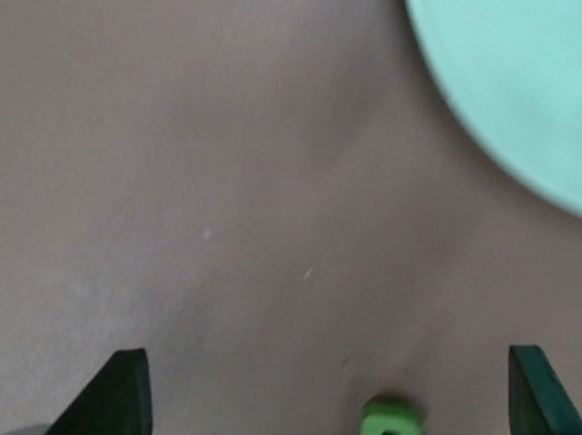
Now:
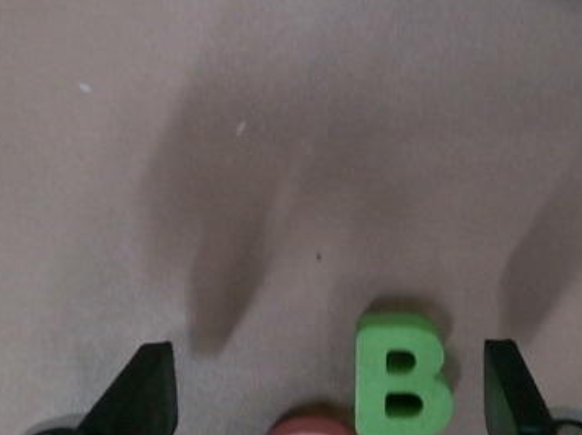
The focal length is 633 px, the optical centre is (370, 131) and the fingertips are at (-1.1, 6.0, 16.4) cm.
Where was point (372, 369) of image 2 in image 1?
out of view
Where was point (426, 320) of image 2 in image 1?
[411, 413]
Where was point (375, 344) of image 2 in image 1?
[375, 425]
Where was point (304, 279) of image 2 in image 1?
[331, 373]
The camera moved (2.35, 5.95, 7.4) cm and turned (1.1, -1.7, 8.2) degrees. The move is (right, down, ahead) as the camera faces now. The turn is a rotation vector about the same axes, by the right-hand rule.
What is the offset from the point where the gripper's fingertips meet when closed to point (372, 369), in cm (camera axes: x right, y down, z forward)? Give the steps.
In image 1: out of view, so can't triangulate
Depth by eye ≈ 15.9 cm
Right of the camera = (x − centre x) × depth / focal length = (372 − 370) × 15.9 / 633 = 0.1 cm
Down from the camera = (y − centre y) × depth / focal length = (369 − 131) × 15.9 / 633 = 6.0 cm
From the fingertips = (right, down, depth) − fingertips = (0.1, 6.0, 15.9) − (-1.1, 6.0, 16.4) = (1.2, 0.0, -0.5) cm
If I closed now, would that point be between the fingertips? yes
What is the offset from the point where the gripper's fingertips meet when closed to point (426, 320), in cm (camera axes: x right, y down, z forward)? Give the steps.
In image 1: (411, 413)
Lens distortion: small
Without the rotation = (411, 413) rotated by (-1.1, 1.7, -8.2) degrees = (471, 418)
Disparity in y = 418 − 320 = 98 px
Pixels from centre = 418 − 131 = 287 px
Depth = (focal length × move down − pixels from centre × move ahead) / disparity = (633 × 5.95 − 287 × 7.4) / 98 = (3766.35 − 2123.8) / 98 = 1642.55 / 98 = 16.8 cm
Right of the camera = (x − centre x) × depth / focal length = (426 − 370) × 16.8 / 633 = 1.5 cm
Down from the camera = (y − centre y) × depth / focal length = (320 − 131) × 16.8 / 633 = 5.0 cm
From the fingertips = (right, down, depth) − fingertips = (1.5, 5.0, 16.8) − (-1.1, 6.0, 16.4) = (2.6, -1.0, 0.4) cm
If I closed now, would that point be between the fingertips? maybe
